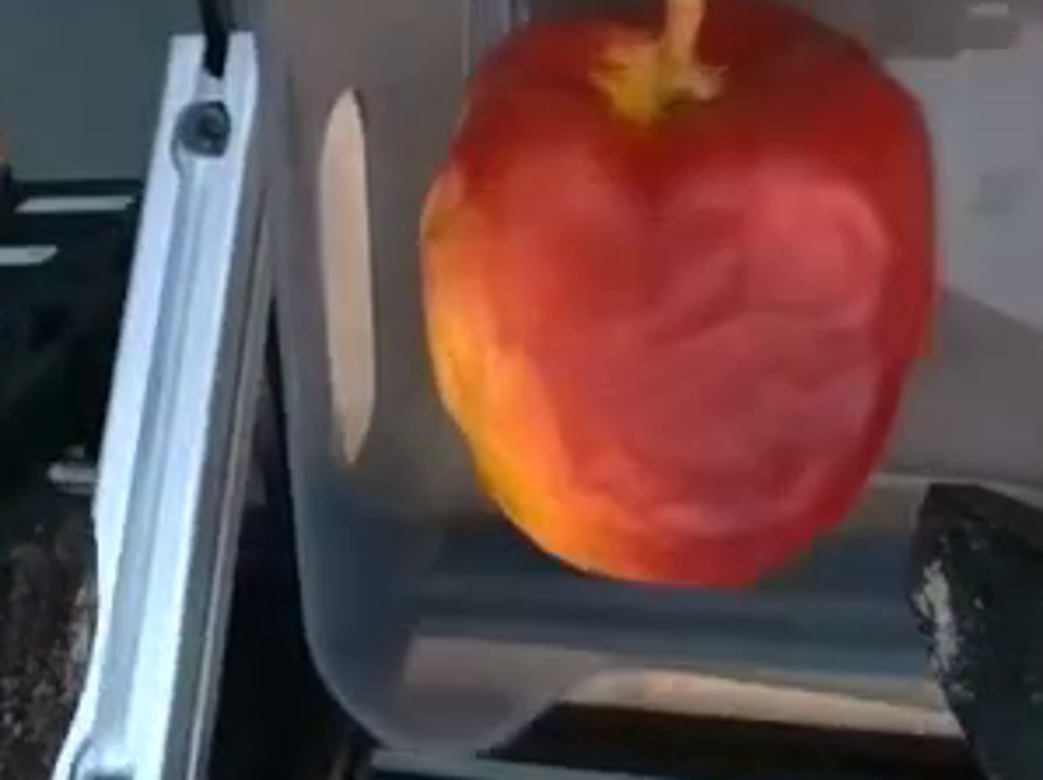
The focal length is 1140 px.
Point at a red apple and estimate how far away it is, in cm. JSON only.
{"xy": [684, 292], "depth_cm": 13.4}
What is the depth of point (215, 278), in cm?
19.5
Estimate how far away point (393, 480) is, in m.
0.17
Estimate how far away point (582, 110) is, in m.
0.13
